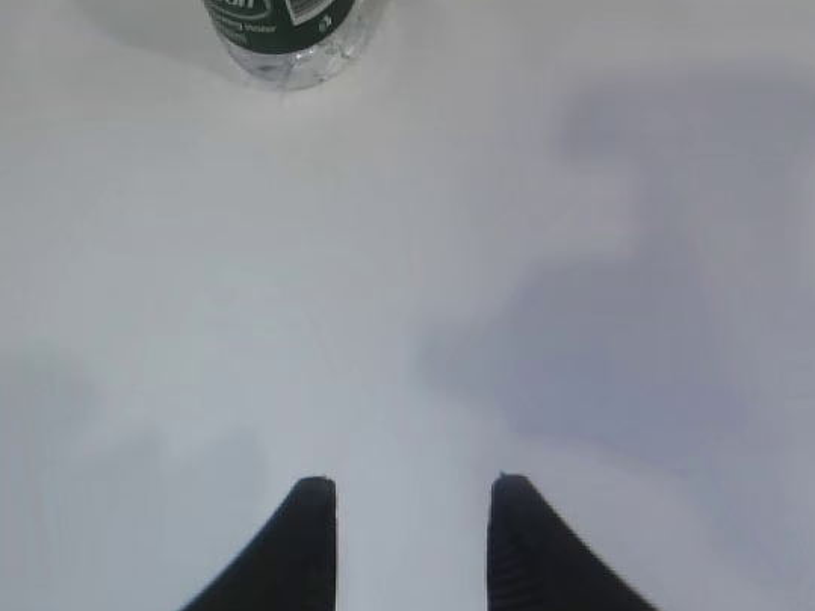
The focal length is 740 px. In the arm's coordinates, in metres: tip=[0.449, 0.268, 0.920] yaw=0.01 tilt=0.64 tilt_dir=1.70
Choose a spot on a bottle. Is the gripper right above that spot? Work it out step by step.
Bottle: at (292, 43)
Spot straight below the gripper: (441, 535)
Error right in the picture ~ -0.052 m
Error up in the picture ~ 0.174 m
Picture right, in the arm's axes = (cos(yaw), sin(yaw)) = (cos(0.01), sin(0.01)) = (1.000, 0.010)
Picture up, in the arm's axes = (-sin(yaw), cos(yaw)) = (-0.010, 1.000)
Move = error right * picture right + error up * picture up = -0.052 * (1.000, 0.010) + 0.174 * (-0.010, 1.000) = (-0.054, 0.173) m
Target = tip + move = (0.449, 0.268) + (-0.054, 0.173) = (0.395, 0.441) m
Length of the move = sqrt((-0.054)**2 + 0.173**2) = 0.181 m
Lined up (within 0.02 m)? 0.181 >= 0.02, so no
